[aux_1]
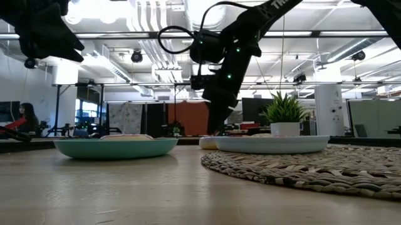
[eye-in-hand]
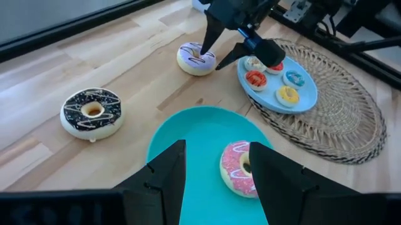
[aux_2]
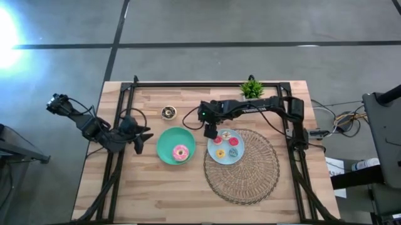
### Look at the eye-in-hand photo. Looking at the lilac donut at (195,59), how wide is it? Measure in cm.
I'd estimate 7.6 cm.

